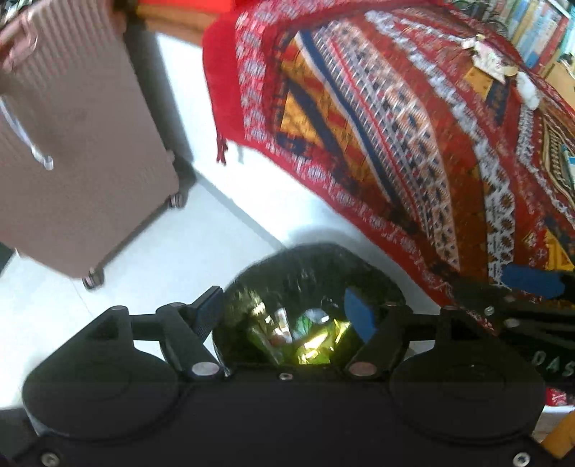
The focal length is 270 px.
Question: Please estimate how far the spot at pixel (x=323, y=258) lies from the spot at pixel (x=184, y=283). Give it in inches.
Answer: Looks like 20.3 in.

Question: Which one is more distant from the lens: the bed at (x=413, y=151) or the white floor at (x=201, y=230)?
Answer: The white floor is further.

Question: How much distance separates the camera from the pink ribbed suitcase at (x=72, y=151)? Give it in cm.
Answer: The depth is 41.2 cm.

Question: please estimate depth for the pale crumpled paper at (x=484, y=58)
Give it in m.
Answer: Its depth is about 0.259 m.

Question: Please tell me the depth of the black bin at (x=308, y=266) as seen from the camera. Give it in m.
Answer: 0.450 m.

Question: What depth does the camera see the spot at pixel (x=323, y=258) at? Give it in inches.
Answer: 17.2 in or so.

